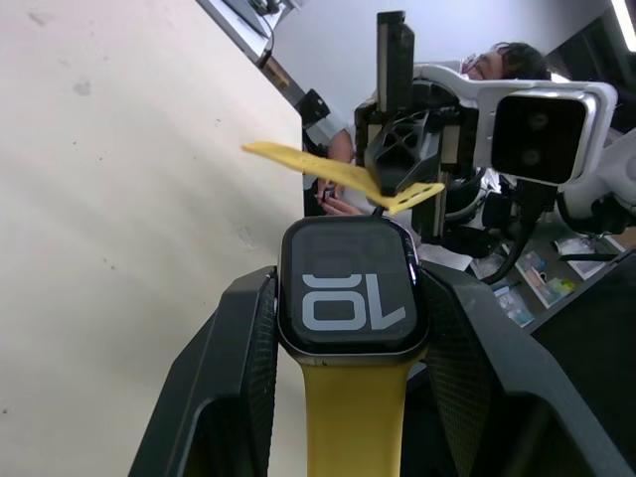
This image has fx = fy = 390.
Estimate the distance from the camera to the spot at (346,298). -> About 3.5 inches.
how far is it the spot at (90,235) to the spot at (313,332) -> Close to 5.2 inches.
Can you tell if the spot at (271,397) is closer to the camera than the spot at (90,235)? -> Yes.
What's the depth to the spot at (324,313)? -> 3.4 inches or so.
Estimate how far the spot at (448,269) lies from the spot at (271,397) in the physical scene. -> Around 1.9 inches, point to point.
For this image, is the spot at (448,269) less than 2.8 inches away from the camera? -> No.
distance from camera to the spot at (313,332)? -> It's about 3.3 inches away.
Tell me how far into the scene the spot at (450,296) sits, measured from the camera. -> Close to 3.0 inches.
